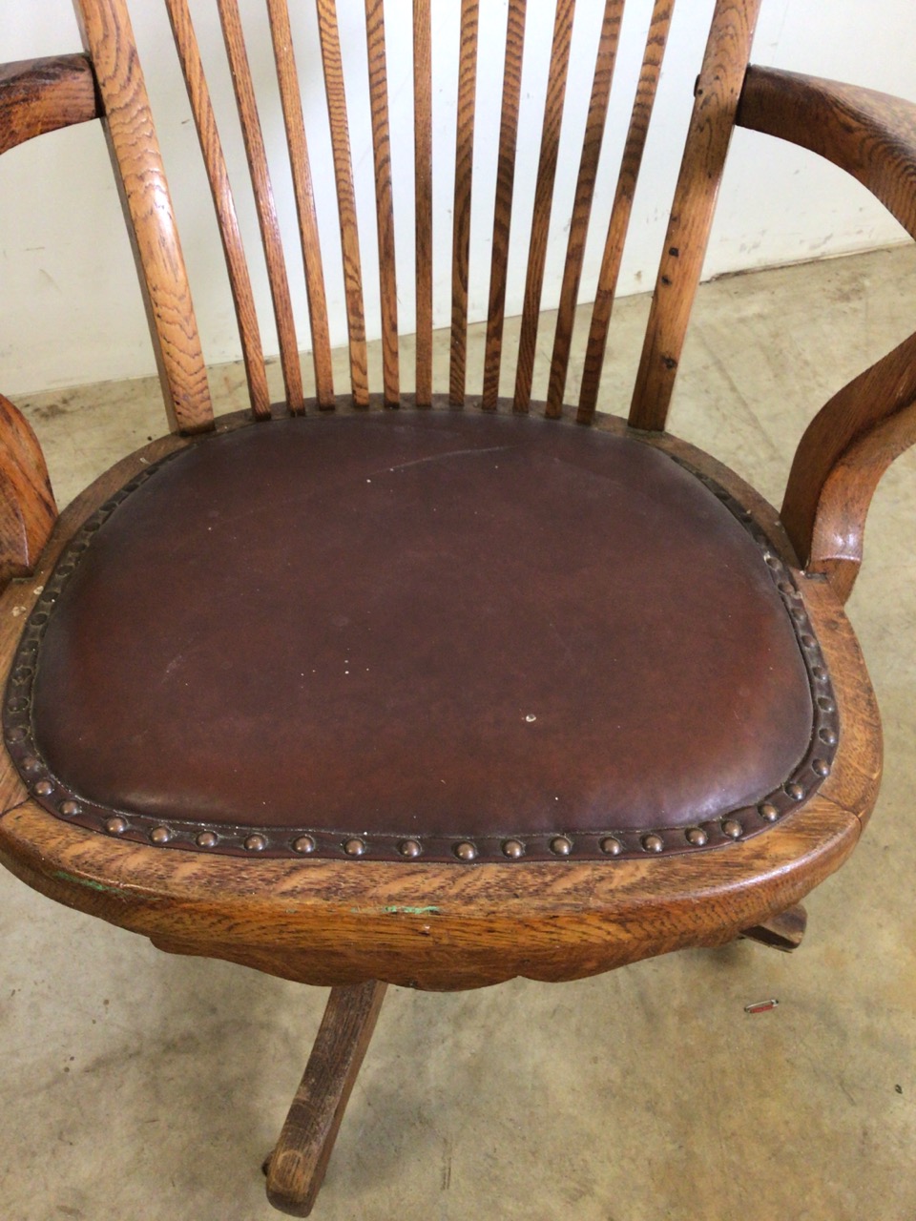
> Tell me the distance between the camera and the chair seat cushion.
approx. 92.5 cm
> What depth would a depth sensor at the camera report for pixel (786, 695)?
approx. 93.4 cm
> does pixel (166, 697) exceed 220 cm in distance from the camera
no
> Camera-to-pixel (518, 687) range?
approx. 91.1 cm
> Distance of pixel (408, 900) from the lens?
approx. 85.8 cm
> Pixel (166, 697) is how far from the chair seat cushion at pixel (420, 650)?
approx. 14.1 cm
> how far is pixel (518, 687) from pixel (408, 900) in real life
approx. 13.2 cm
